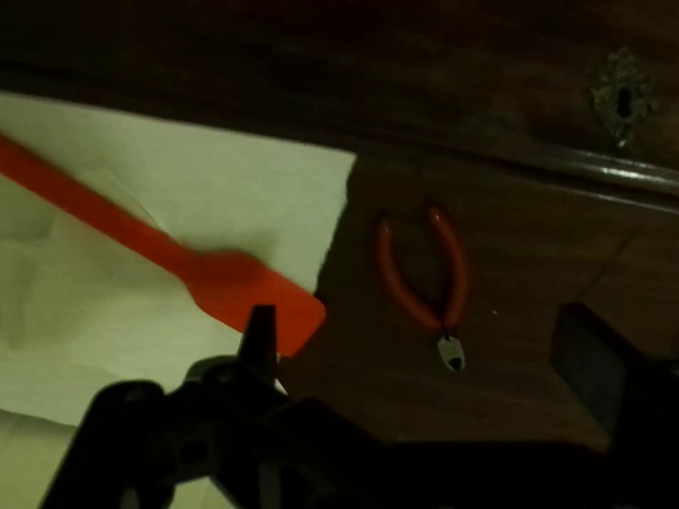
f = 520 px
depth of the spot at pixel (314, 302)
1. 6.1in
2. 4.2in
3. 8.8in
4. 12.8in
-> 4. 12.8in
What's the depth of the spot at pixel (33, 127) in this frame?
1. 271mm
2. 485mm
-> 1. 271mm
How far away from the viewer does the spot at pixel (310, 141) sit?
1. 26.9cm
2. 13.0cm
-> 1. 26.9cm
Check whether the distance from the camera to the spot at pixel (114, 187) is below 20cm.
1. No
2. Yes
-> 1. No
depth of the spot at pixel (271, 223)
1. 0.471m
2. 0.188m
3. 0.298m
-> 3. 0.298m
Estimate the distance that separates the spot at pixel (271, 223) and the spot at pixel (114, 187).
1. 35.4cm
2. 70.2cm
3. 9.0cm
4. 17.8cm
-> 3. 9.0cm
